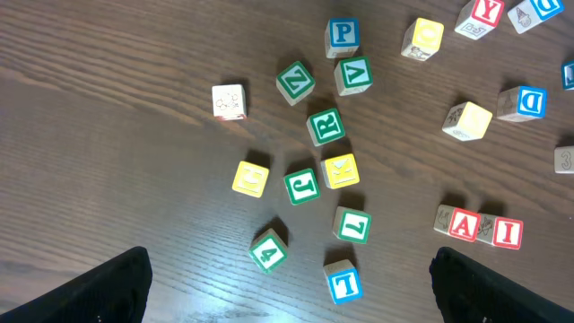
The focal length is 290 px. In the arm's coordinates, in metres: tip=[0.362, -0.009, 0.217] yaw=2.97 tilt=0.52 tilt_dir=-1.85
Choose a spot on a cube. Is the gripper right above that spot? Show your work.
Cube: at (423, 35)
Going straight down, the gripper lands at: (275, 205)
Error right in the picture ≈ 0.150 m
Error up in the picture ≈ 0.177 m
Picture right, in the arm's axes = (cos(yaw), sin(yaw)) = (cos(2.97), sin(2.97)) = (-0.985, 0.171)
Picture up, in the arm's axes = (-sin(yaw), cos(yaw)) = (-0.171, -0.985)
Move = error right × picture right + error up × picture up = 0.150 × (-0.985, 0.171) + 0.177 × (-0.171, -0.985) = (-0.178, -0.149) m
Target = tip + move = (0.362, -0.009) + (-0.178, -0.149) = (0.184, -0.158) m
Length of the move = √((-0.178)² + (-0.149)²) = 0.232 m
Lined up (within 0.02 m)? 0.232 ≥ 0.02, so no
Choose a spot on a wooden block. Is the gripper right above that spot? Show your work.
Wooden block: at (353, 75)
Going straight down, the gripper lands at: (275, 205)
Error right in the picture ≈ 0.077 m
Error up in the picture ≈ 0.133 m
Picture right, in the arm's axes = (cos(yaw), sin(yaw)) = (cos(2.97), sin(2.97)) = (-0.985, 0.171)
Picture up, in the arm's axes = (-sin(yaw), cos(yaw)) = (-0.171, -0.985)
Move = error right × picture right + error up × picture up = 0.077 × (-0.985, 0.171) + 0.133 × (-0.171, -0.985) = (-0.099, -0.118) m
Target = tip + move = (0.362, -0.009) + (-0.099, -0.118) = (0.263, -0.127) m
Length of the move = √((-0.099)² + (-0.118)²) = 0.154 m
Lined up (within 0.02 m)? 0.154 ≥ 0.02, so no
